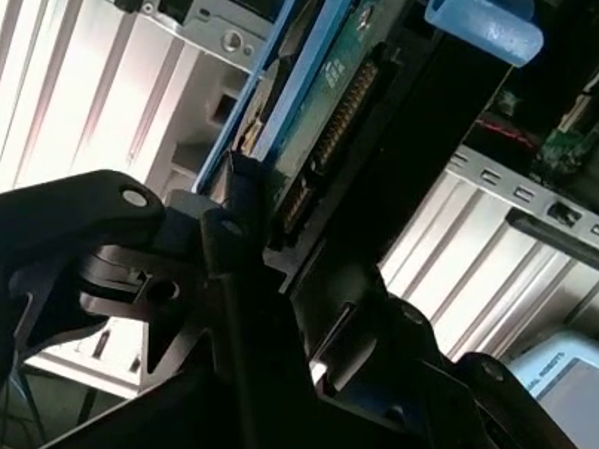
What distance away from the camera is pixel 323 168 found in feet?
0.41

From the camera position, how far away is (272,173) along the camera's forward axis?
0.15 meters

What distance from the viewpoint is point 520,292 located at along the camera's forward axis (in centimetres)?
57.2

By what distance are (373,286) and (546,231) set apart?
0.27m

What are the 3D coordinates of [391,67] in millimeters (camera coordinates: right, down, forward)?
(17, -30, 115)

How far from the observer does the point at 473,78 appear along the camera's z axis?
0.373ft

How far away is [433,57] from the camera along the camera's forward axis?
0.11 metres

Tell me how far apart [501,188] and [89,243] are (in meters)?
0.27

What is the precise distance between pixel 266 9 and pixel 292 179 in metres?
0.18

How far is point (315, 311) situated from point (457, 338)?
0.49m

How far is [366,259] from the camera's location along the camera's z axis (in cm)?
13.0

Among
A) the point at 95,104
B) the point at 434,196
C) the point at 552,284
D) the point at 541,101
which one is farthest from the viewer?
the point at 552,284

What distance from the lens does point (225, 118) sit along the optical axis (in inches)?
16.95

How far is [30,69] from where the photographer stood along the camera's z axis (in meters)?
0.45

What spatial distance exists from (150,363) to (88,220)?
2.9 cm

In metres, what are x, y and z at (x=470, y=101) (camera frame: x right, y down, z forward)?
(0.032, -0.023, 0.116)

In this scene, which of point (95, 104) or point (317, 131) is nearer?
point (317, 131)

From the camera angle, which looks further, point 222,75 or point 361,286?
point 222,75

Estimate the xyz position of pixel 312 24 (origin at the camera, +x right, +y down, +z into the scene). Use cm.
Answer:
(0.4, -5.8, 17.5)

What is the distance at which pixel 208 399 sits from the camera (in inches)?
3.14

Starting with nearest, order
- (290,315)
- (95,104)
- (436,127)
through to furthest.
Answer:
(290,315) → (436,127) → (95,104)

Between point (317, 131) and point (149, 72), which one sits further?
point (149, 72)

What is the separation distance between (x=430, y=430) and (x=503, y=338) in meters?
0.55
